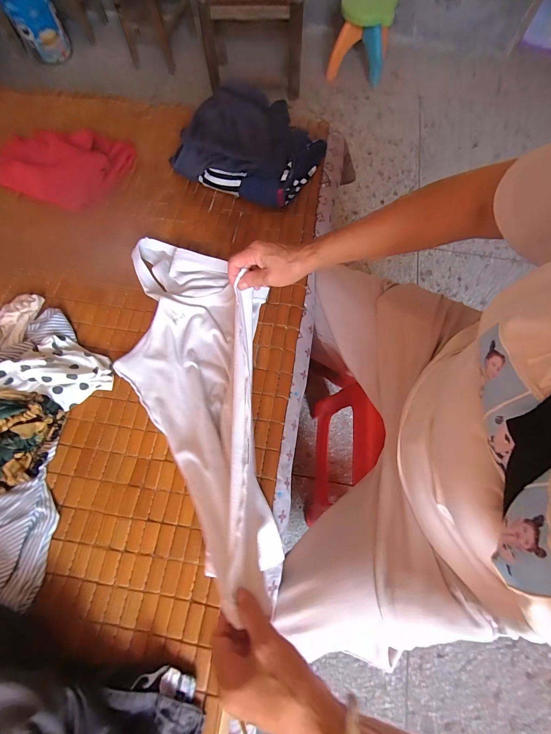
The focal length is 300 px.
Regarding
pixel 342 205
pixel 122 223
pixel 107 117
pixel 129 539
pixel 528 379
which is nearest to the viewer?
pixel 528 379

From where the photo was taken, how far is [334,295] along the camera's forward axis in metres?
0.549

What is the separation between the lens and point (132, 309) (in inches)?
21.57

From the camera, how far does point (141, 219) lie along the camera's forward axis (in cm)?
61.5

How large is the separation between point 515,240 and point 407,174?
4.032 ft

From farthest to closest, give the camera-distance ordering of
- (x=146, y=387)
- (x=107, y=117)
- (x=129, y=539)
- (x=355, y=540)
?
(x=107, y=117)
(x=146, y=387)
(x=129, y=539)
(x=355, y=540)

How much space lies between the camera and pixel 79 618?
392 mm

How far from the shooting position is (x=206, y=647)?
14.60 inches

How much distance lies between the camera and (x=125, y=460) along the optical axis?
46.4 cm

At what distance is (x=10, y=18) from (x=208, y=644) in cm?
236.4

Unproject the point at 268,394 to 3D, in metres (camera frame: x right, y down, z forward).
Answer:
(-0.011, 0.043, 0.483)

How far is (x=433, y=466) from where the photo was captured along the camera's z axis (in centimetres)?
30.0

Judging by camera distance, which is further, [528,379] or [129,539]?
[129,539]

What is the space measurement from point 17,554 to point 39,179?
68.9cm

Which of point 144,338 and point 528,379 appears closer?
point 528,379

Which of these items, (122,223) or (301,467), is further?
(301,467)

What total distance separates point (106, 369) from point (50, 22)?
6.340 ft

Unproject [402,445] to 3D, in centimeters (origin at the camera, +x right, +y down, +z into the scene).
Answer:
(14.5, 9.0, 34.8)

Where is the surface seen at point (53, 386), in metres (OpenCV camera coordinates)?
(-0.345, 0.030, 0.472)

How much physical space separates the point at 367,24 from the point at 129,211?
1505mm

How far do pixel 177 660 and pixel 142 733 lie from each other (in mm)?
64

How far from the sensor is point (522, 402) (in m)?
0.202

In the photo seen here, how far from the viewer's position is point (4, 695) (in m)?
0.305
